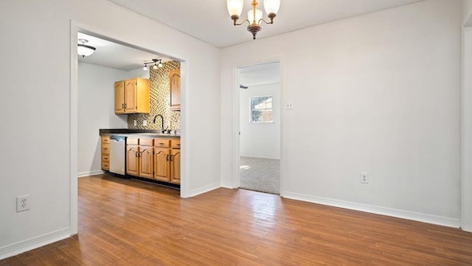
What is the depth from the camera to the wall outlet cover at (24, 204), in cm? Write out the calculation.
Opposite edges: (23, 194), (23, 211)
Actual size parallel to the image plane ~ 14.4 cm
Size in pixels = 211 - 194 = 17 px
Focal length ~ 240 px
Depth = focal length * actual size / size in pixels = 240 * 14.4 / 17 = 203.3 cm
